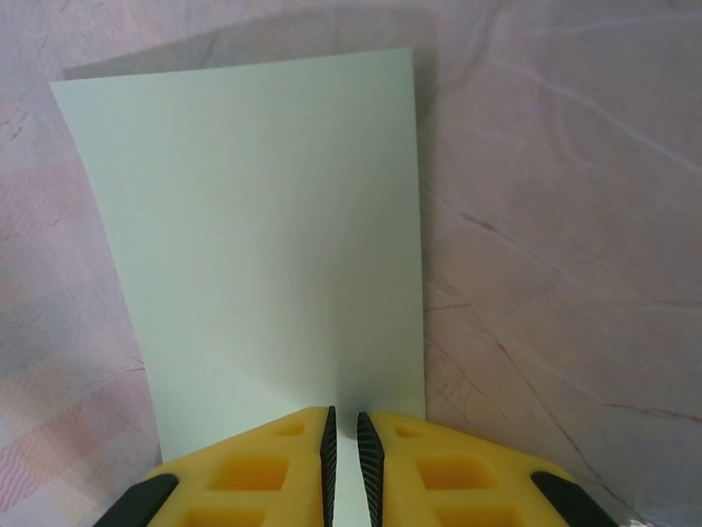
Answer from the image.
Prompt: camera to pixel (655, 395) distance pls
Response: 5.8cm

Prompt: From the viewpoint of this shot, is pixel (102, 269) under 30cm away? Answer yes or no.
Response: yes

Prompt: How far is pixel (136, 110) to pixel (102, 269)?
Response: 5.7cm

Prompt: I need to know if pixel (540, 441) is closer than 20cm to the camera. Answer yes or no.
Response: yes

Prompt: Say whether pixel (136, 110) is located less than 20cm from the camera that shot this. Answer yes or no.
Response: yes

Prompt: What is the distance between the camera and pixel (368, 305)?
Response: 7.9cm

